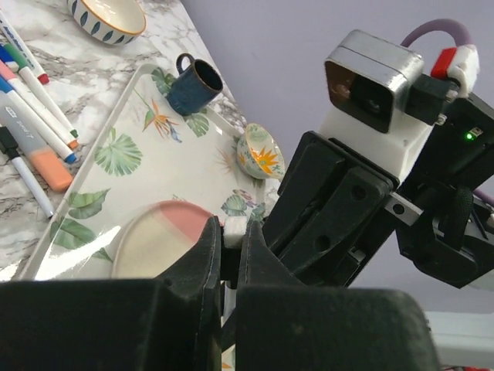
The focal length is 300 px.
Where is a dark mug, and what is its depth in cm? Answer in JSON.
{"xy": [197, 85], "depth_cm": 47.8}
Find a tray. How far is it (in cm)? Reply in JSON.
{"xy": [153, 154], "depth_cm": 43.8}
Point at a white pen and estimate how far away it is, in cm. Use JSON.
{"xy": [8, 142], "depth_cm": 29.3}
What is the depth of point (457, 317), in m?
0.355
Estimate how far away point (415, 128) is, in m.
0.154
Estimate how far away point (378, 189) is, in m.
0.146
